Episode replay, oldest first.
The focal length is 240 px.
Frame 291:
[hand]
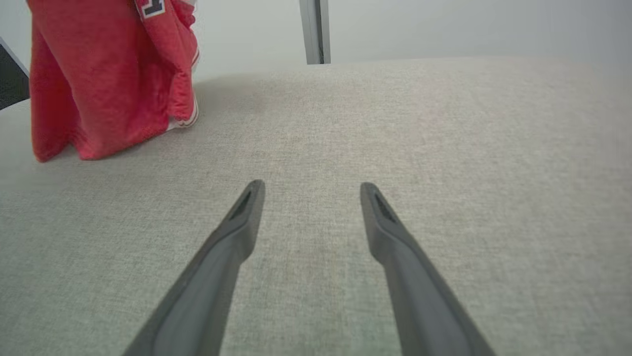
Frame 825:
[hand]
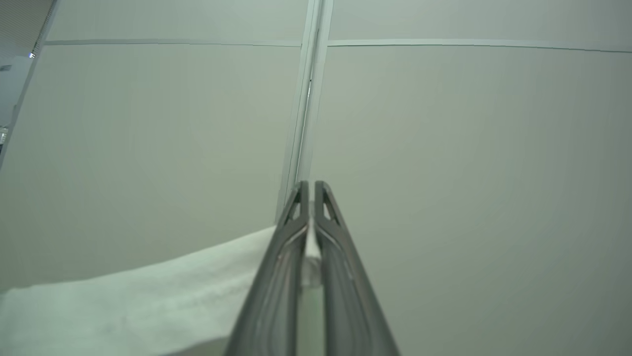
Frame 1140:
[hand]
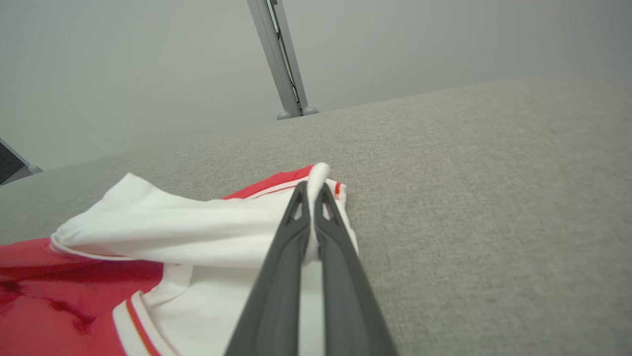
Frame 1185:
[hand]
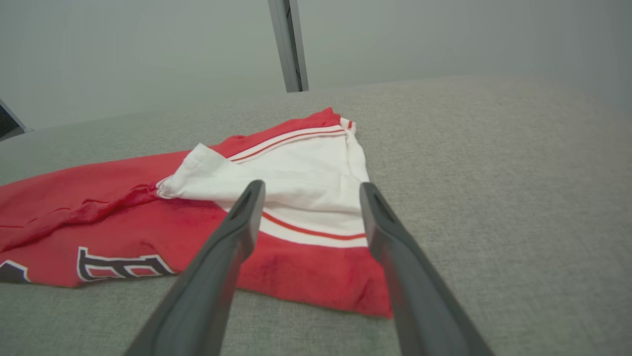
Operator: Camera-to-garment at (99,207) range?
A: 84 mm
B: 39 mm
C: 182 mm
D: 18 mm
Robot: C
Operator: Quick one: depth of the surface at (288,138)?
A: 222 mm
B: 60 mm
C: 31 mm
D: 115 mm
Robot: A
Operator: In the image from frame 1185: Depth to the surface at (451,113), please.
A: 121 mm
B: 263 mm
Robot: B
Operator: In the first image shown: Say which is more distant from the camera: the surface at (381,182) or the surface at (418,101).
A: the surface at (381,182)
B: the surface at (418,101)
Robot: B
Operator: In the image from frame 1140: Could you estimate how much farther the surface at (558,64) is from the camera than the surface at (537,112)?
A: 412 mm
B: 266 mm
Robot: B
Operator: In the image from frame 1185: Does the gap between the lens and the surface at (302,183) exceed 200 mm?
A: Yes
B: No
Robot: B
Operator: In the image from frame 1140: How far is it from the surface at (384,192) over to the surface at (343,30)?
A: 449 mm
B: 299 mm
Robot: A
